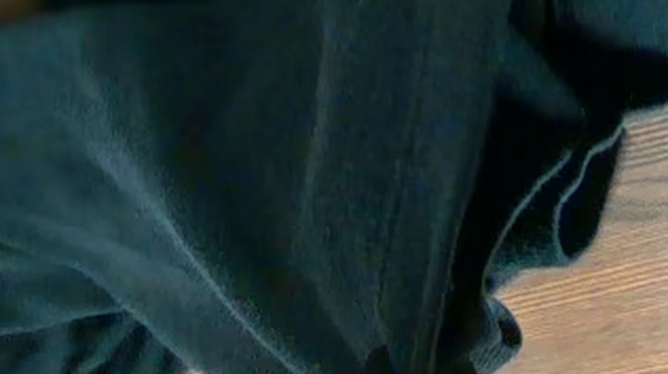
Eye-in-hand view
The camera sees pixel (121, 138) at a depth of 26.9 cm.
Pixel (654, 324) and pixel (58, 155) are 25.6 cm apart.
The z-distance from the camera to pixel (654, 324) is 27.1 cm.
The z-distance from the camera to pixel (60, 146) is 29.8 cm.
The distance from the camera to pixel (277, 28) is 23.7 cm.
From the camera's viewpoint, the farther of pixel (58, 155) and pixel (620, 161) is pixel (58, 155).
Pixel (121, 91) sits 26.6 cm from the camera.
